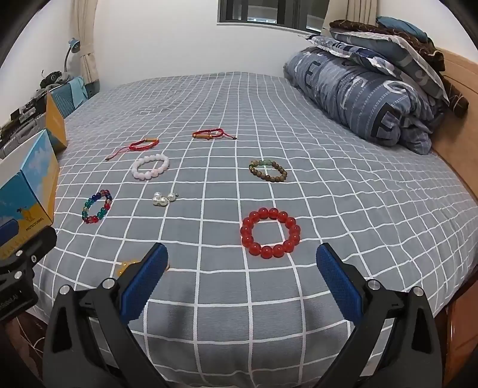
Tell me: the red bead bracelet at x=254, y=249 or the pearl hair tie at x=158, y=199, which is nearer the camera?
red bead bracelet
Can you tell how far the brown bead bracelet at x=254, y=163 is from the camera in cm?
31.9
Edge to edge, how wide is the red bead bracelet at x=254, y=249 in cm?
7.2
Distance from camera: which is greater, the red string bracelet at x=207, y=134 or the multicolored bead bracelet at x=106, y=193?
red string bracelet
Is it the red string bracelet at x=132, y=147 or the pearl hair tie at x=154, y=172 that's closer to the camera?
pearl hair tie
